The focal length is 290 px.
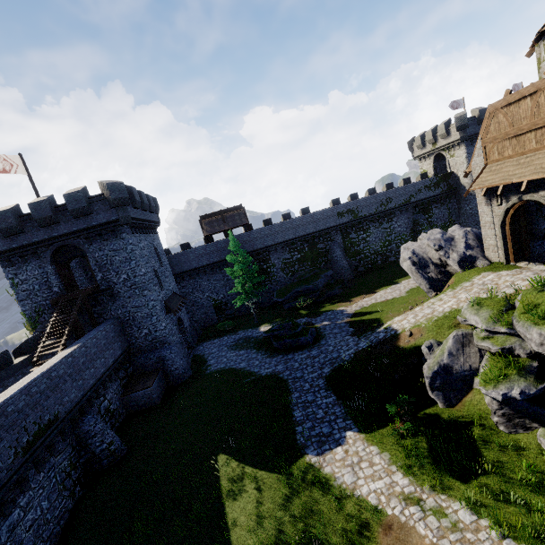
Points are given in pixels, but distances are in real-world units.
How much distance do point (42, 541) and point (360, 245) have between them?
130 feet

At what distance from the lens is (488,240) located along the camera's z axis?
1819 cm

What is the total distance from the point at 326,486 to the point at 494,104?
2049 cm

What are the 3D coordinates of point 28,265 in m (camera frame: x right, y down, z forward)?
(-19.12, -0.52, 22.57)

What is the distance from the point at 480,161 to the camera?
17102 millimetres

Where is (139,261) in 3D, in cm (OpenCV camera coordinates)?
(-1108, -92, 2395)

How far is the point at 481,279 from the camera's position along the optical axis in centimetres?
1691

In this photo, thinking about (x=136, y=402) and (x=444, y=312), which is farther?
(x=136, y=402)

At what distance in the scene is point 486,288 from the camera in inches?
626

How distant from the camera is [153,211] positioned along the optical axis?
30.6 metres

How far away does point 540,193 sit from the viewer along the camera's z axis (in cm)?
1447

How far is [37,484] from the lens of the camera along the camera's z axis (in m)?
12.7

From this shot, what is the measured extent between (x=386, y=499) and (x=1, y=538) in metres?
14.2

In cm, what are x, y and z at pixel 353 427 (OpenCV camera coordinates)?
(389, 743, 1372)

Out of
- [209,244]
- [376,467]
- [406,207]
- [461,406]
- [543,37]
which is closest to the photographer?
[376,467]

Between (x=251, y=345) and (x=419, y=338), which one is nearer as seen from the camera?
(x=419, y=338)

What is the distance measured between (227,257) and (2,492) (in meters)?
23.0

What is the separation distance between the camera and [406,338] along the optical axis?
16595 millimetres

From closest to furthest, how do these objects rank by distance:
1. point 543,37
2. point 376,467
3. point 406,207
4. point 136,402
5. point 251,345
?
point 376,467
point 543,37
point 136,402
point 251,345
point 406,207

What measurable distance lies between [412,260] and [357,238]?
20128mm

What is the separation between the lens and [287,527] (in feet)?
35.2

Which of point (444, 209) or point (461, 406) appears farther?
point (444, 209)

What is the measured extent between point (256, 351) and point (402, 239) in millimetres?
28881
